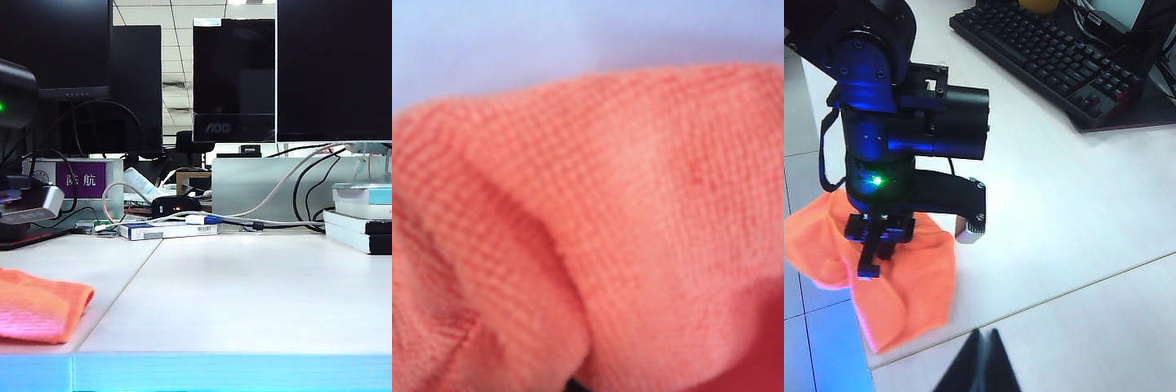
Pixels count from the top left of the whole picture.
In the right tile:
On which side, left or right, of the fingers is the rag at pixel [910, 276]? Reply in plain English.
Hmm, left.
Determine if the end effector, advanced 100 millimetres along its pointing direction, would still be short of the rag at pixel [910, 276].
yes
